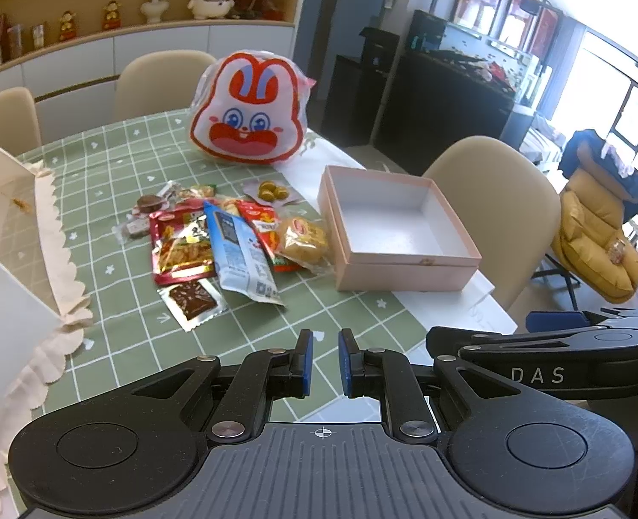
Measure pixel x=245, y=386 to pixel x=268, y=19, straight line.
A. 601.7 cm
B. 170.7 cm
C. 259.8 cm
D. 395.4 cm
B. 170.7 cm
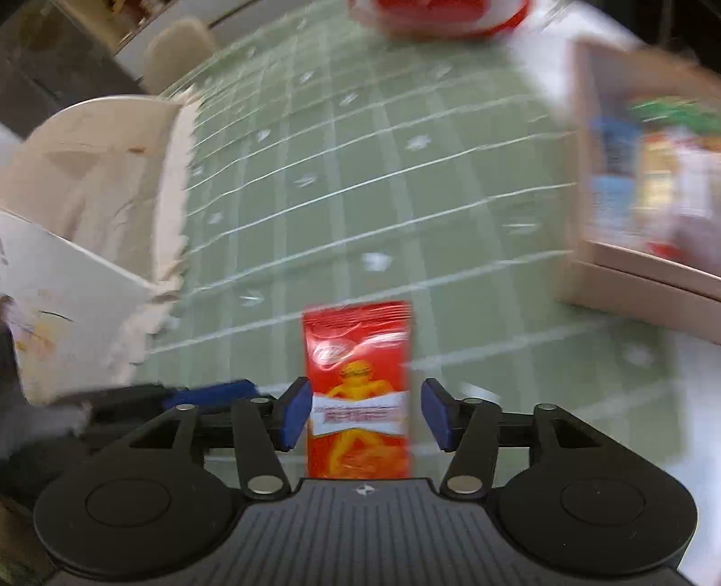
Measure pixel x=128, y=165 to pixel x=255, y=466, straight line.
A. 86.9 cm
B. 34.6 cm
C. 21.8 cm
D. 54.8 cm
D. 54.8 cm
